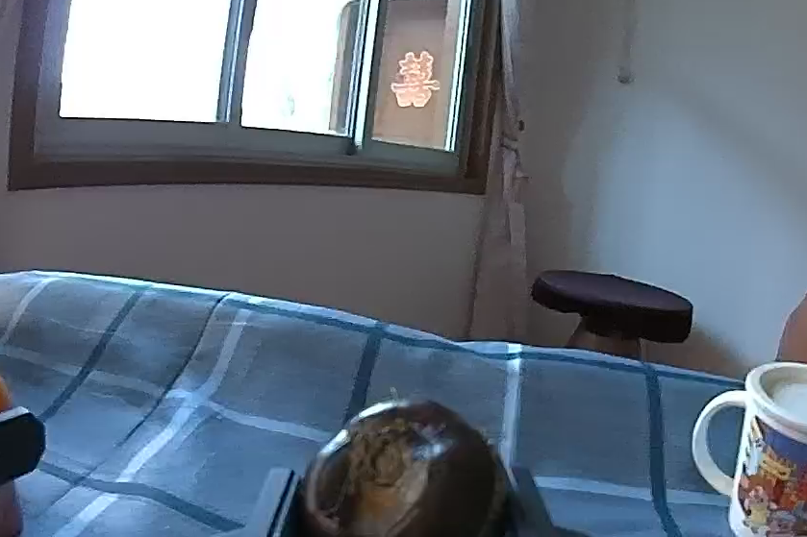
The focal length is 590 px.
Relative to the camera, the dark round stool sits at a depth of 77in.
